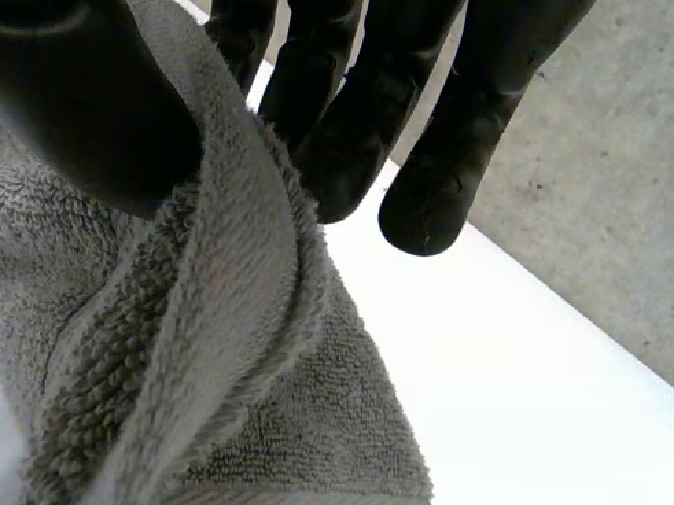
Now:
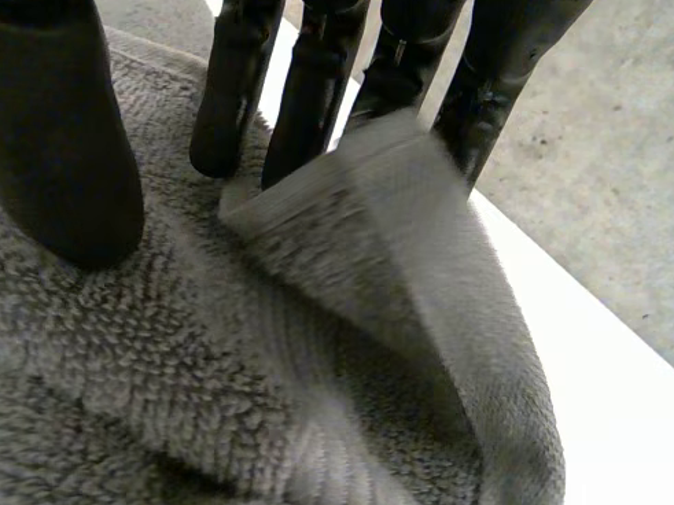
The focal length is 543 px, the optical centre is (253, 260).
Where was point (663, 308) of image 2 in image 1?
[663, 334]
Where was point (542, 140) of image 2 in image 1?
[538, 185]
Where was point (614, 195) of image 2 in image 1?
[608, 233]
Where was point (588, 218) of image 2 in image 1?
[586, 255]
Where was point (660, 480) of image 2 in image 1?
[669, 504]
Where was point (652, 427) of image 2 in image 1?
[658, 452]
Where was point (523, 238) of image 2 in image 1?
[527, 275]
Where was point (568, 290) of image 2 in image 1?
[573, 323]
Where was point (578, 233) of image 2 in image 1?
[578, 269]
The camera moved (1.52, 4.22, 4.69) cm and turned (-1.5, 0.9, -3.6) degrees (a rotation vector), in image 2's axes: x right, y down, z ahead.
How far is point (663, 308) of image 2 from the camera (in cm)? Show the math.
Match in image 1: (663, 334)
Lens distortion: too large to triangulate
Depth by eye ≈ 51.0 cm
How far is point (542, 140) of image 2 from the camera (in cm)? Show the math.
Match in image 1: (538, 185)
Lens distortion: small
With the camera's turn undone = (538, 185) rotated by (1.5, -0.9, 3.6) degrees = (533, 189)
Parallax in y = 189 - 140 = 49 px
Pixels from centre = 189 - 260 = -71 px
Depth = (focal length · move down - pixels from centre · move ahead) / parallax = (543 · 4.22 - (-71) · 4.69) / 49 = (2291.46 - (-332.99)) / 49 = 2624.45 / 49 = 53.6 cm
